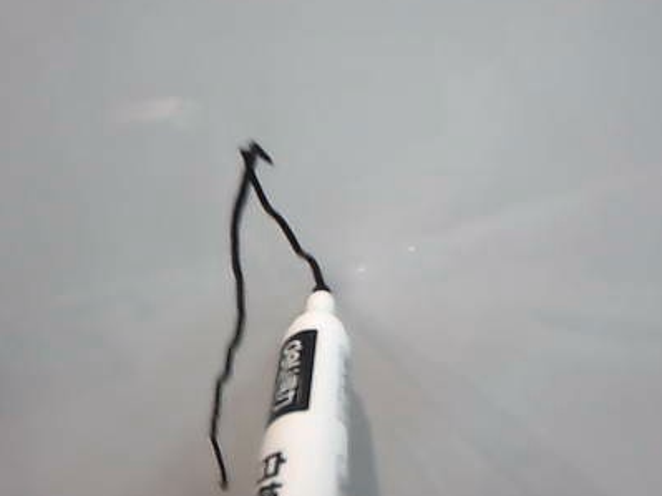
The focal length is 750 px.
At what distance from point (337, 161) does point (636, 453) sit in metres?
0.09

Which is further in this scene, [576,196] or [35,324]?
[35,324]

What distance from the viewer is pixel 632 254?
0.15 m

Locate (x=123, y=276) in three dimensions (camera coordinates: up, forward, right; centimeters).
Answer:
(-0.8, 22.5, -6.1)

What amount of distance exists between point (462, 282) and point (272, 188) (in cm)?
5.3

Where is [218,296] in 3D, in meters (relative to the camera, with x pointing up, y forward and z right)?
(-0.013, 0.208, -0.031)

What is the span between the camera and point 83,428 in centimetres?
26.3

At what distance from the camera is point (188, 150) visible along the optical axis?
196 mm

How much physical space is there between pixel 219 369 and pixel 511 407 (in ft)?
0.28

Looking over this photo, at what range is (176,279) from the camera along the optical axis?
0.703ft

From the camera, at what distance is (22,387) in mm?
273

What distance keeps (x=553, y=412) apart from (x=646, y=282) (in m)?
0.04

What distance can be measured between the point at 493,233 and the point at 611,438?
0.05 meters

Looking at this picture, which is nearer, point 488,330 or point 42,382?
point 488,330

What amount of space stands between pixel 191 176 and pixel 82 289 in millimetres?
63

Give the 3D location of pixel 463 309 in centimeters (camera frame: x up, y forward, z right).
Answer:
(-1.4, 17.0, 3.0)

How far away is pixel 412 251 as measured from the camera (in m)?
0.17

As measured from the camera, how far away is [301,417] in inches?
4.66

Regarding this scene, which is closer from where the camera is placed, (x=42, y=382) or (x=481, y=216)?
(x=481, y=216)

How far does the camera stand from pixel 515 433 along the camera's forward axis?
0.17 m

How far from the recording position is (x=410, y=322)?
0.18 meters
